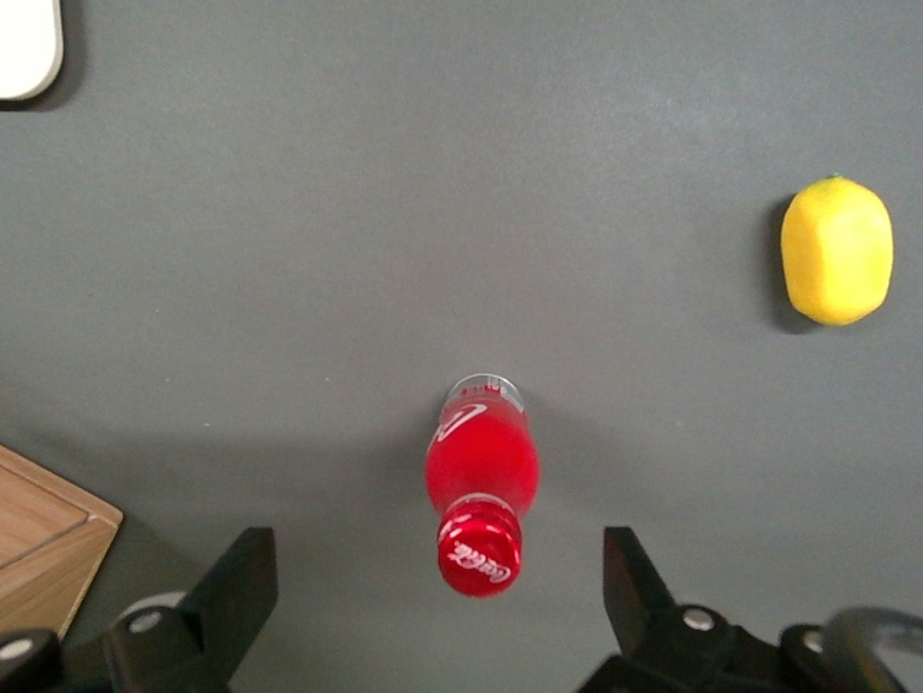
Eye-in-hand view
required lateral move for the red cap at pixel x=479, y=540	right
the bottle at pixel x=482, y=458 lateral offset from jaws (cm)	right by 1.5
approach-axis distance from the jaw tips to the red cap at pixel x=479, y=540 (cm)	1.8
